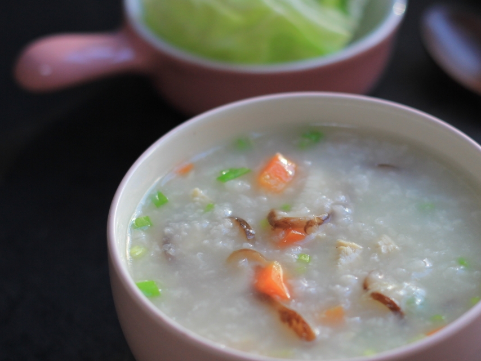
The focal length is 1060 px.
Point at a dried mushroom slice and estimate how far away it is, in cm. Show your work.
Location: (296, 222)
Opposite edges: (267, 220), (329, 217)
Apparent size = √((329 − 267)² + (220 − 217)²) = 62 px
Real size ≈ 1.9 cm
Depth = focal length × real size / apparent size = 1060 × 1.9 / 62 = 32.5 cm
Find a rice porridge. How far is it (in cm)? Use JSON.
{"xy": [314, 242], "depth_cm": 32.5}
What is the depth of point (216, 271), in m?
0.314
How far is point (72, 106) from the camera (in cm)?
47.4
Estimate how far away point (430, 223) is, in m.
0.331
